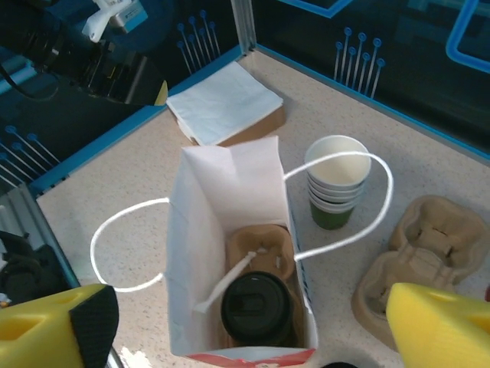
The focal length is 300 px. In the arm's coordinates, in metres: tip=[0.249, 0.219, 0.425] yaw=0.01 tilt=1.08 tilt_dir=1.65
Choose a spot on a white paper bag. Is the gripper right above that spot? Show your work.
White paper bag: pixel (228, 189)
Going straight down, the gripper lands at: (280, 356)
Gap right in the picture ≈ -0.058 m
Gap up in the picture ≈ 0.205 m
Picture right, in the arm's axes = (cos(yaw), sin(yaw)) = (cos(0.01), sin(0.01)) = (1.000, 0.010)
Picture up, in the arm's axes = (-sin(yaw), cos(yaw)) = (-0.010, 1.000)
Move = gap right × picture right + gap up × picture up = -0.058 × (1.000, 0.010) + 0.205 × (-0.010, 1.000) = (-0.060, 0.204) m
Goal = tip + move = (0.249, 0.219) + (-0.060, 0.204) = (0.189, 0.423) m
Length of the move = √((-0.060)² + 0.204²) = 0.213 m
Lined up (within 0.02 m)? 0.213 ≥ 0.02, so no
